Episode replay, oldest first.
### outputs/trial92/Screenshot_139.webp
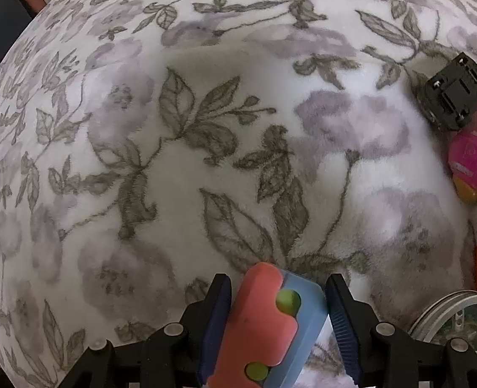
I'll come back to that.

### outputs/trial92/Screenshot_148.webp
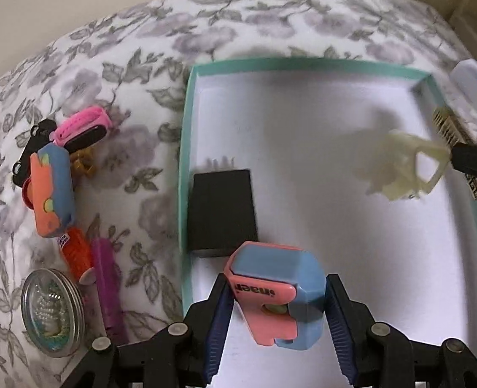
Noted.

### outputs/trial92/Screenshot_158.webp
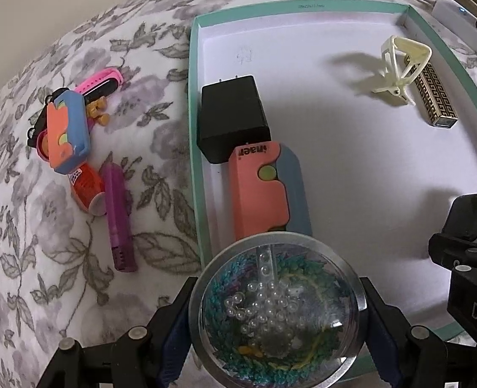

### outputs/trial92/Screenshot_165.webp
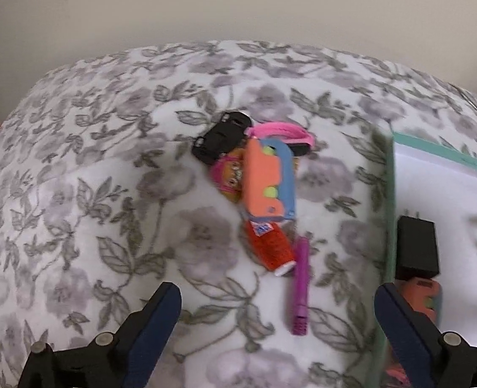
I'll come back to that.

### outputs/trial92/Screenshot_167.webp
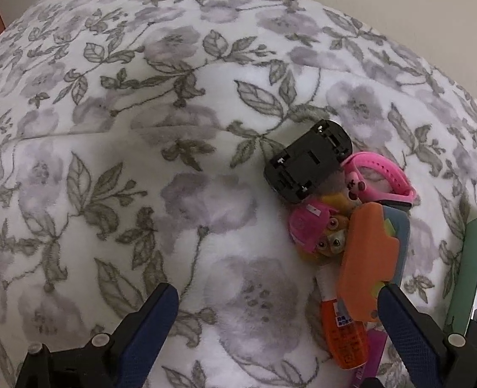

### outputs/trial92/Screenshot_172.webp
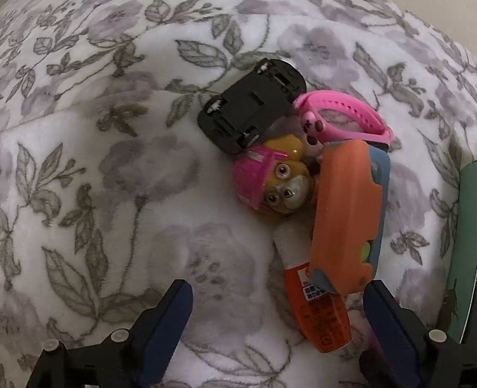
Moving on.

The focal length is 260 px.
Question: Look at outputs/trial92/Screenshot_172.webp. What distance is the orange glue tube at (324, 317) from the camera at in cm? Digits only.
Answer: 11.7

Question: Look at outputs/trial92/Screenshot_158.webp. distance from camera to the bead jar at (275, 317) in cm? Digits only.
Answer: 8.8

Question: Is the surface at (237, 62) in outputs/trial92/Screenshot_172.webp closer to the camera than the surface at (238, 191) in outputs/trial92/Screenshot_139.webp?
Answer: no

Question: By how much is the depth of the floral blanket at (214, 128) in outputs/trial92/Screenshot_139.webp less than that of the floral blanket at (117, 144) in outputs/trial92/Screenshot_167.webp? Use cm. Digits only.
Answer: 4.3

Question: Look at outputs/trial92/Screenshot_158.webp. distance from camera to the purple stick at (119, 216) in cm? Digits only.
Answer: 16.7

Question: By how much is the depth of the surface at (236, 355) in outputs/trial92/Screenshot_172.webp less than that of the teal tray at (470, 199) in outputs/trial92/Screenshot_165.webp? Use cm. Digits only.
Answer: 8.5

